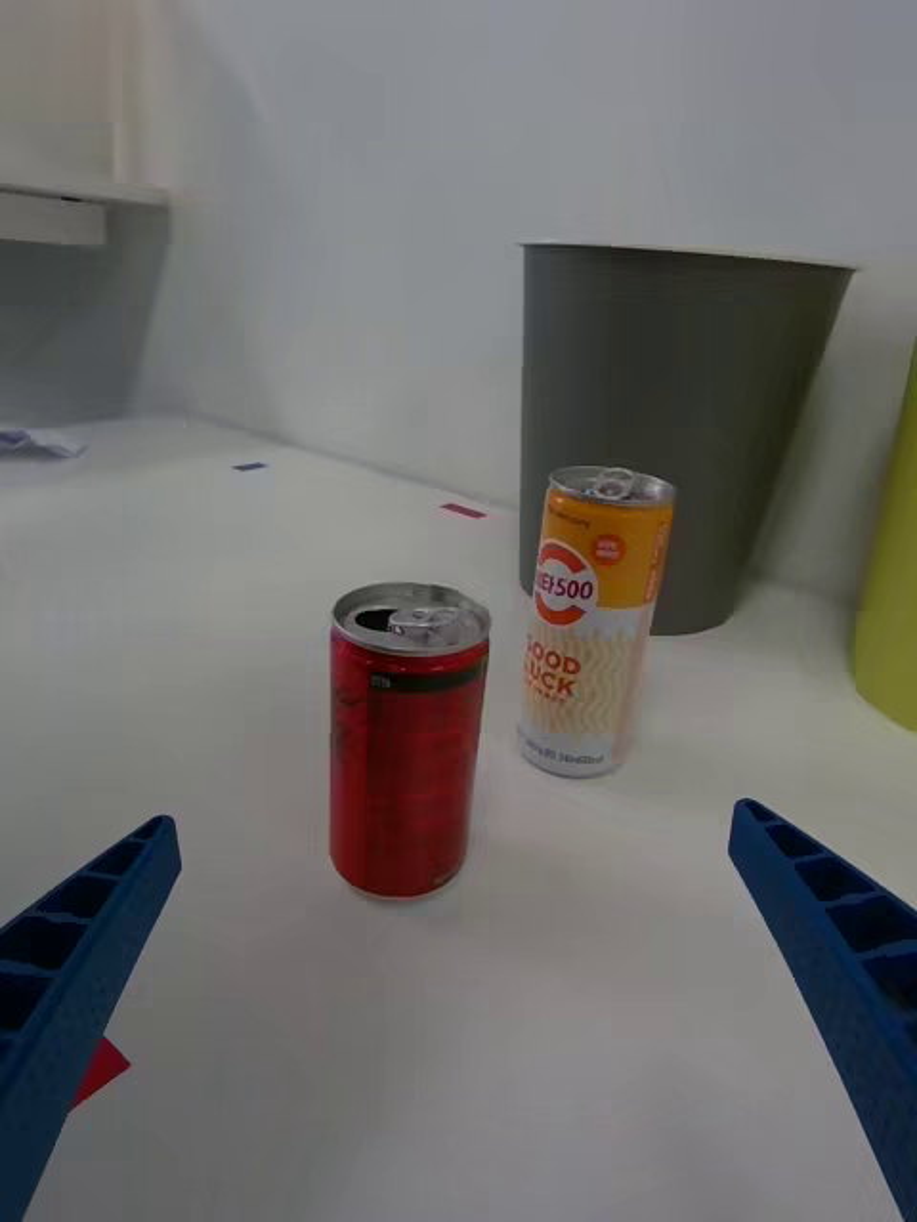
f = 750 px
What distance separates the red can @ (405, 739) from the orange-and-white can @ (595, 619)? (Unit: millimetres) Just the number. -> 109
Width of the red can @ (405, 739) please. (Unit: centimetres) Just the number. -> 4.9
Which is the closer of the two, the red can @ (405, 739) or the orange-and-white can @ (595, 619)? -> red can
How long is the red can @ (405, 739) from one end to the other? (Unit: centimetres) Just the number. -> 11.3
